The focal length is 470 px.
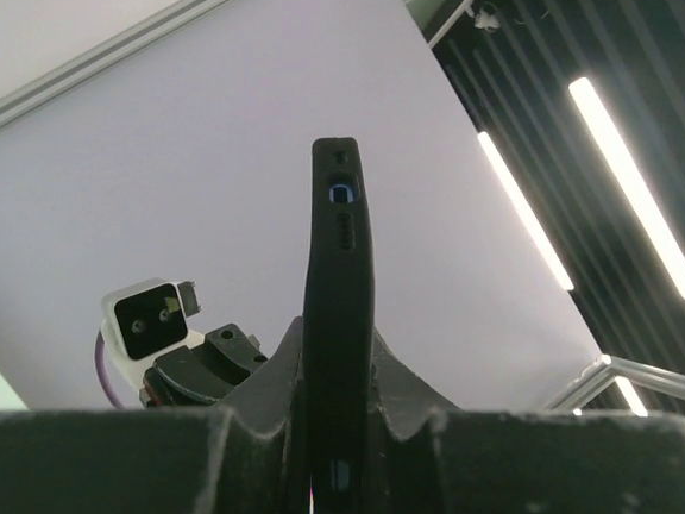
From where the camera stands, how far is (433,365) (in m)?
0.936

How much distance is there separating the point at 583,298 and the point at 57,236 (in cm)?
313.2

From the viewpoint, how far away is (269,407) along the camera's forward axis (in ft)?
0.253

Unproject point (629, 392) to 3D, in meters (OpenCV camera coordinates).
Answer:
(1.811, 0.850, 2.874)

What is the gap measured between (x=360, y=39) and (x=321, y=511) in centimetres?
94.4

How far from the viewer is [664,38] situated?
1.724m

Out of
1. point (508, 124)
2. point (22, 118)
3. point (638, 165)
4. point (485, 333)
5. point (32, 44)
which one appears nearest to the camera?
point (32, 44)

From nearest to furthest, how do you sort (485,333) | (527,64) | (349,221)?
1. (349,221)
2. (485,333)
3. (527,64)

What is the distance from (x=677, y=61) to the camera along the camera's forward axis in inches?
67.88

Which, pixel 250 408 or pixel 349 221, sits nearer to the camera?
pixel 250 408

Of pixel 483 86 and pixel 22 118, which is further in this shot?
pixel 483 86

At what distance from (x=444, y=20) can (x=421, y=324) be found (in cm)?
218.2

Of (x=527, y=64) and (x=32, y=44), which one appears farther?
(x=527, y=64)

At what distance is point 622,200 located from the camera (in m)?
2.340

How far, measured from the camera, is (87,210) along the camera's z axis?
0.801 meters

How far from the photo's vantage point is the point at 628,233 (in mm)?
2432

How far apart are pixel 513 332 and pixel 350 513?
956mm

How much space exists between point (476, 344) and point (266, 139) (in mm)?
584

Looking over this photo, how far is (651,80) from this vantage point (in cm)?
185.1

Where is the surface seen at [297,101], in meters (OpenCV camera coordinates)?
(-0.084, -0.292, 0.883)

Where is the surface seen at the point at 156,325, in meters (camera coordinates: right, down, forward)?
(-0.118, 0.043, 0.293)

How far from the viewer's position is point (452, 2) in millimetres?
2427

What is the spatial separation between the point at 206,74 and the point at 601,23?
5.865 feet
